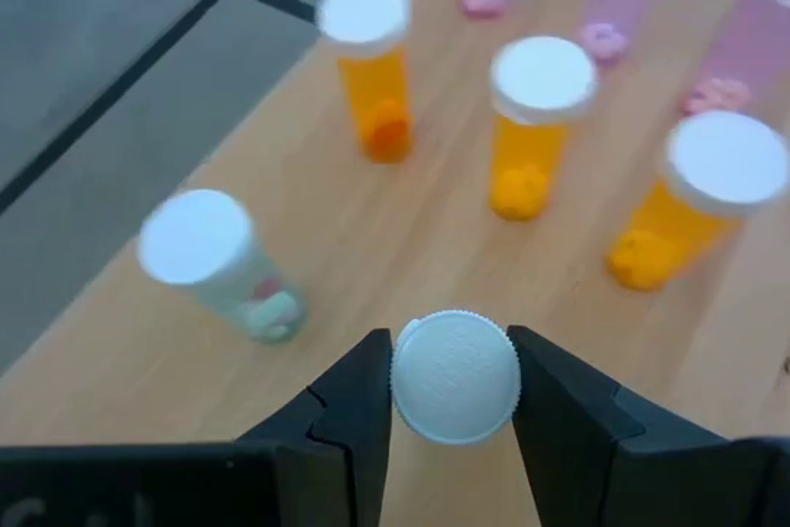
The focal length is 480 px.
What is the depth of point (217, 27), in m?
1.632
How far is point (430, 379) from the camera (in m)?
0.091
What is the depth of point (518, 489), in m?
0.141
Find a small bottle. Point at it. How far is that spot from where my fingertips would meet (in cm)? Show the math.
Where the fingertips would meet: pixel (446, 351), depth ≈ 11.0 cm
Small bottle: pixel (455, 375), depth ≈ 9.2 cm
Ahead = object depth - fingertip depth = 9.2 - 11.0 = -1.8 cm
Right of the fingertips ≈ 0.0 cm
Down from the fingertips ≈ 0.2 cm
Distance = √(ahead² + right² + down²) = √((-1.8)² + 0.0² + 0.2²) = 1.8 cm
